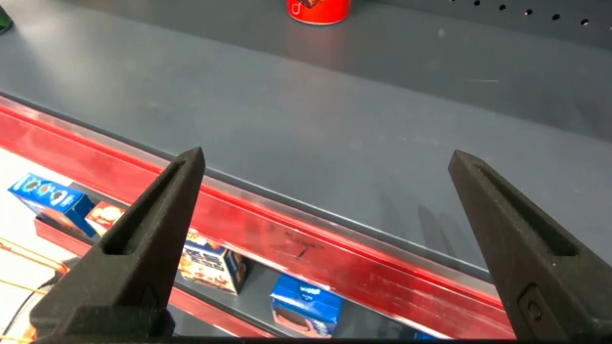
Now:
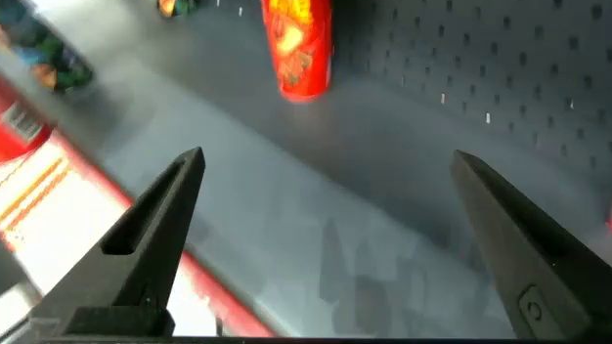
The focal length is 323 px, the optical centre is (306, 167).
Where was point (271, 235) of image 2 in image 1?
[334, 132]
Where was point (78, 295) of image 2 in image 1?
on the gripper
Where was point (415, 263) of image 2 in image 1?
[544, 126]
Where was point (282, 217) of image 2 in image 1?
[339, 111]
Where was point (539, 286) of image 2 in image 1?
on the gripper
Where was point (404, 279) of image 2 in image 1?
[544, 145]
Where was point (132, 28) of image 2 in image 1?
out of view
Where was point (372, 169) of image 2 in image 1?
[428, 47]
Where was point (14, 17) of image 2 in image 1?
out of view
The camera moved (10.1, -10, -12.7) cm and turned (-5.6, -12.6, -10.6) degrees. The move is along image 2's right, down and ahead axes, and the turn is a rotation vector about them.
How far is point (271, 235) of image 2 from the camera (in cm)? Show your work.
Same point in image 1: (334, 132)
Lens distortion: small
Corrected for the turn = (334, 132) rotated by (5.6, 12.6, 10.6) degrees = (418, 110)
Disparity in x = 418 - 271 = 147 px
Pixels from centre = 418 - 306 = 112 px
Depth = (focal length × move right - pixels from centre × move ahead) / disparity = (323 × 10.1 - 112 × (-12.7)) / 147 = (3262.3 - (-1422.4)) / 147 = 4684.7 / 147 = 31.9 cm
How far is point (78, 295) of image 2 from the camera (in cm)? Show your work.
Same point in image 1: it moves with the camera, so can't triangulate
Depth ≈ 6.4 cm
